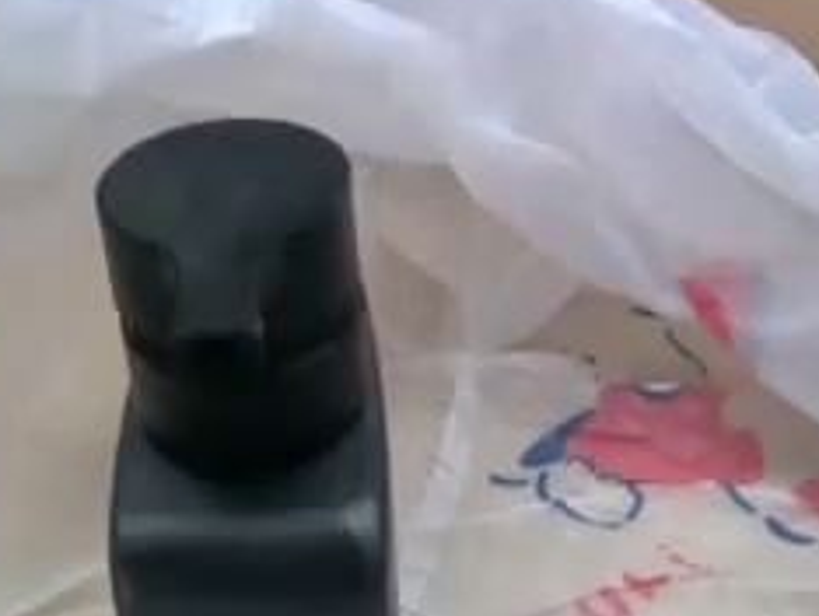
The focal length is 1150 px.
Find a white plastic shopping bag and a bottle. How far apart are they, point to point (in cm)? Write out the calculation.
White plastic shopping bag: pixel (687, 533), depth ≈ 26.5 cm
Bottle: pixel (253, 586), depth ≈ 14.0 cm
Offset across the image ≈ 9.5 cm
Depth offset = 26.5 - 14.0 = 12.5 cm
Total distance = sqrt(offset across the image^2 + depth offset^2) = sqrt(9.5^2 + 12.5^2) = 15.7 cm
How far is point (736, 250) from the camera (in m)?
0.285
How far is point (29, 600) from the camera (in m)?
0.247
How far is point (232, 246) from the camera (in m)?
0.128
